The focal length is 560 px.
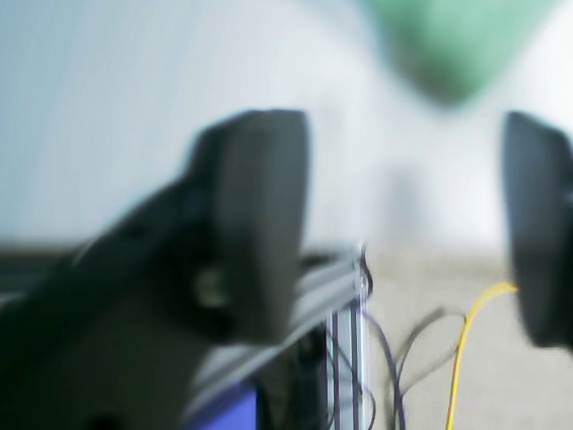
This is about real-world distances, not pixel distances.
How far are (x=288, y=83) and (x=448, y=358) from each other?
2.758 ft

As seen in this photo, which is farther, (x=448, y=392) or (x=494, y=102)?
(x=448, y=392)

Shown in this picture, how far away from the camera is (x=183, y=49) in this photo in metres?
0.174

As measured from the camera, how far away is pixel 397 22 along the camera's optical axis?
0.489 ft

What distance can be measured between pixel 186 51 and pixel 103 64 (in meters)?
0.026

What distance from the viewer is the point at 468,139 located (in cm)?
15.1

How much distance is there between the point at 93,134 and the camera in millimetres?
182

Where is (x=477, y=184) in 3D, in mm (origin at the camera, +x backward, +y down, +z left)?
(-150, -9, -54)

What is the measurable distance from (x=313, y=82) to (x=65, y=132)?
0.078 meters

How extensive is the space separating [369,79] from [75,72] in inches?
3.57

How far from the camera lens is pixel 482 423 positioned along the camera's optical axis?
897 millimetres

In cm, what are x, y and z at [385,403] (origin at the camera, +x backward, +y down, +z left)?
(-94.8, 31.8, -17.2)

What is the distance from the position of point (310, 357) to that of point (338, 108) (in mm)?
846

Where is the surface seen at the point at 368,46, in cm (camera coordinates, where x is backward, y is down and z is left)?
(-15.8, -4.9, -2.4)

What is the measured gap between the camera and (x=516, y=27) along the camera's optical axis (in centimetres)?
14.5

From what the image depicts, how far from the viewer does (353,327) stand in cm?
94.9

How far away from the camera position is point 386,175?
0.158 m

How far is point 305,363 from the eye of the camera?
96.6 centimetres

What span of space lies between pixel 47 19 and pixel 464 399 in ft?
2.901

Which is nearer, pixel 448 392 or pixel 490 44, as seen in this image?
pixel 490 44

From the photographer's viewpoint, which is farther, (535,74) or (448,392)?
(448,392)
